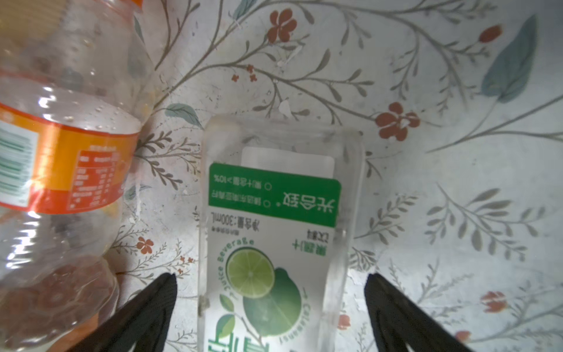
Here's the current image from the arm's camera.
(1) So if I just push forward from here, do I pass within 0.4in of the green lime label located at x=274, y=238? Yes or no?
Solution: no
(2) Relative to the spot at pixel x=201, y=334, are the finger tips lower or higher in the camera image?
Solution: higher
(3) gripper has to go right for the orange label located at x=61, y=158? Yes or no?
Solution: no
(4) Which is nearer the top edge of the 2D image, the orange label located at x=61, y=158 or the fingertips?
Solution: the orange label located at x=61, y=158
